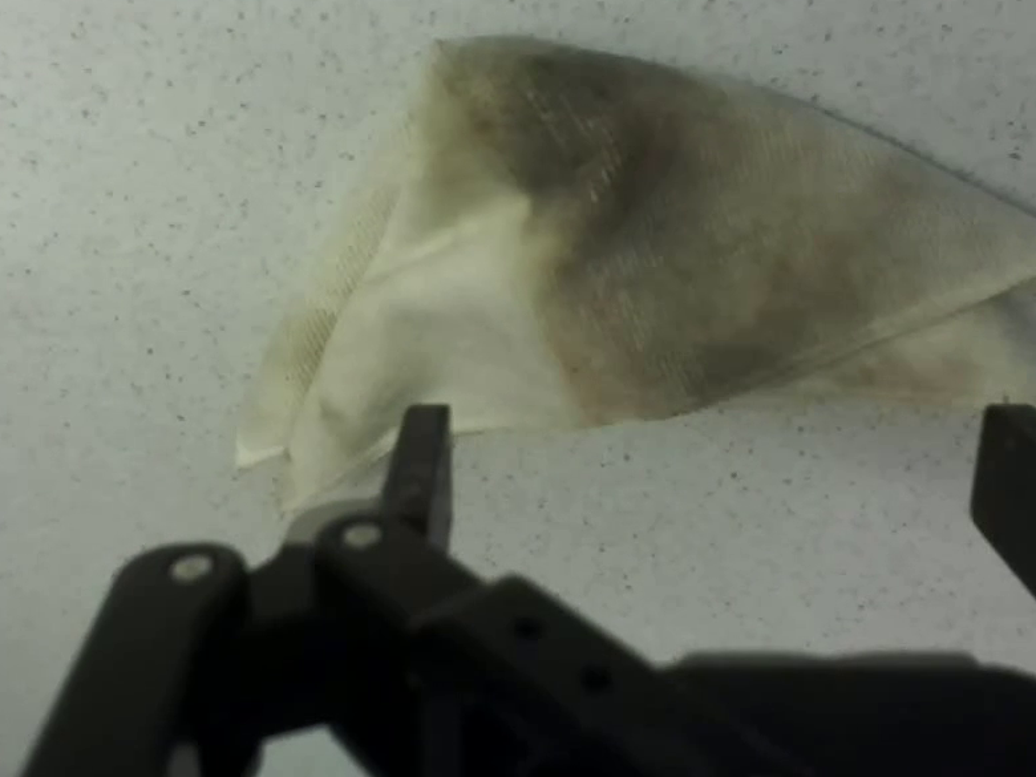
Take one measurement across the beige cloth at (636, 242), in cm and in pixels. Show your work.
Actual size: about 20.0 cm
Opposite edges: (309, 281), (999, 200)
Size in the image = sqrt((999 - 309)^2 + (281 - 200)^2) = 695 px
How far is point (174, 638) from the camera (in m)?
0.097
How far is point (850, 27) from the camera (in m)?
0.247
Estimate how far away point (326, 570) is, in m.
0.110
